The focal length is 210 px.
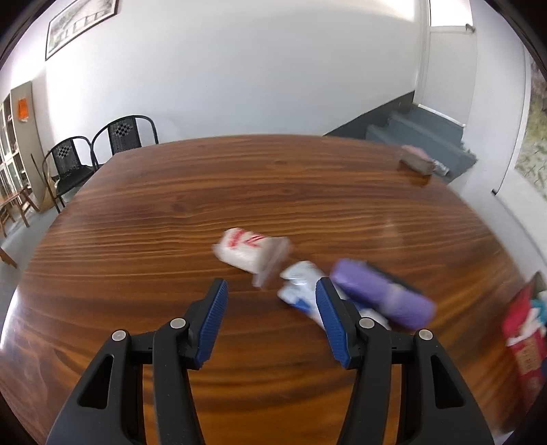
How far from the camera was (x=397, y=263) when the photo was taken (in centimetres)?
22.2

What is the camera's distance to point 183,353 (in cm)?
6.0

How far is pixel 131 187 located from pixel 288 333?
37.6cm

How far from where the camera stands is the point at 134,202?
0.30m

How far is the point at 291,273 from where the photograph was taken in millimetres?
181

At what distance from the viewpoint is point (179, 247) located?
0.763ft

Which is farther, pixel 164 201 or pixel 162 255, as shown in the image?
pixel 164 201

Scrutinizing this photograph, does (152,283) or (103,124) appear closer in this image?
(152,283)

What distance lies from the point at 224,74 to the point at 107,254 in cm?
164.5

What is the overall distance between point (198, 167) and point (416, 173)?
541 millimetres

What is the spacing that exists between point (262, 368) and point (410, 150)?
617 mm

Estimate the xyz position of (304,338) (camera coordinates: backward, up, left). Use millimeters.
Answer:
(-159, -92, -30)

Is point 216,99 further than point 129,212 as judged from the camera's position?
Yes

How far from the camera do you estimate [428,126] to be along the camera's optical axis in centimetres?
128.2

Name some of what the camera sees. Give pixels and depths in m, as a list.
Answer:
- purple roll (383, 294): 0.158 m
- table (164, 205): 0.295 m

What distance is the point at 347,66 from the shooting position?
125.6 cm

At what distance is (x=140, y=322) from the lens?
156mm

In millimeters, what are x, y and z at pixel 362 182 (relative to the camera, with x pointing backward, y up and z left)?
(-372, 90, -180)
